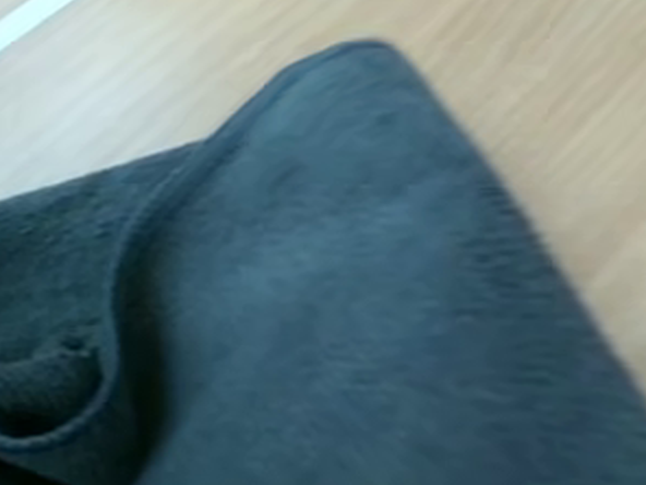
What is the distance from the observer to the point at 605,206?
22.3 cm

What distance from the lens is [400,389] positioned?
0.185 meters

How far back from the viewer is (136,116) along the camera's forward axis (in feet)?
0.876

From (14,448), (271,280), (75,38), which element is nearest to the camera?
(14,448)

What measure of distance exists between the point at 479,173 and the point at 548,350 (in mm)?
53

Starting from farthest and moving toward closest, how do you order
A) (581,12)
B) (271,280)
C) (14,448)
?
(581,12) > (271,280) > (14,448)

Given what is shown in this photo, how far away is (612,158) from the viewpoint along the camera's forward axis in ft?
0.753

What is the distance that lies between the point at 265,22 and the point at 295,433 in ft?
0.474

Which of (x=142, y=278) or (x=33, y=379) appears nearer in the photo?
(x=33, y=379)

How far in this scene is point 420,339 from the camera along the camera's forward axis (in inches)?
7.51

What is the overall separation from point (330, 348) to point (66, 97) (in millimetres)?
135

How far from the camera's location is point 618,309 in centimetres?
20.8

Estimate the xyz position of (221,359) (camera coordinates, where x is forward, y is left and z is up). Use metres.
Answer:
(0.200, 0.024, -0.028)

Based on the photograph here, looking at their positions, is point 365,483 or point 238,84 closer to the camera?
point 365,483

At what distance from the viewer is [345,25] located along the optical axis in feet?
0.885

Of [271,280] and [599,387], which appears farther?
[271,280]

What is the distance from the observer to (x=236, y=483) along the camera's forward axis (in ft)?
0.601

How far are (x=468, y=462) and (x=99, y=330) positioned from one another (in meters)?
0.093

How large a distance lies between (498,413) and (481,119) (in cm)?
9.7

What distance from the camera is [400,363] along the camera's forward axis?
0.188 meters

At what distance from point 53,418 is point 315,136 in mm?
97

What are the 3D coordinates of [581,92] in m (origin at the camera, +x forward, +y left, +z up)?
(0.242, -0.075, 0.043)

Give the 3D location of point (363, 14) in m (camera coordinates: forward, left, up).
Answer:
(0.271, -0.013, 0.071)
